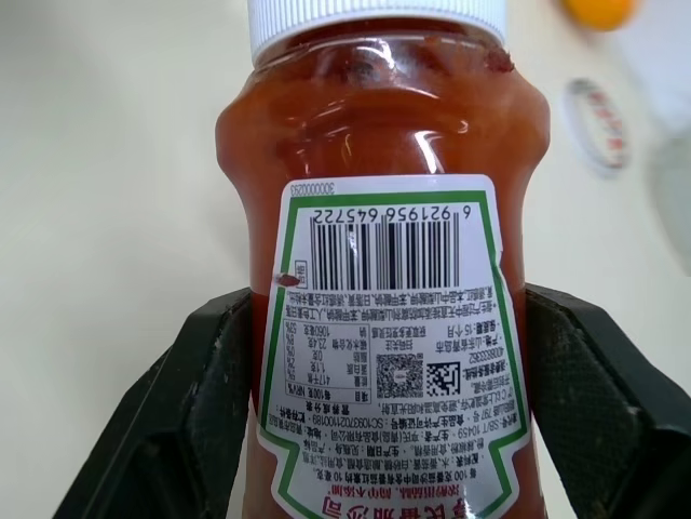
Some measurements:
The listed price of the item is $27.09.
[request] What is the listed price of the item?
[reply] The listed price of the item is $27.09.
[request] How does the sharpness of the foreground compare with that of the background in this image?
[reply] The foreground is reasonably sharp, whereas the objects in the background appear blurred.
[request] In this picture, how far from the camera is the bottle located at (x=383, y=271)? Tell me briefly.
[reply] Looks like 6.7 centimeters.
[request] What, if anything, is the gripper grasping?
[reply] The gripper is grasping a bottle containing a red, sauce-like substance.
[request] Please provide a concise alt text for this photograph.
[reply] A robotic gripper with black fingers holds a white-capped bottle of red sauce, its printed label upside down, above a pale surface.
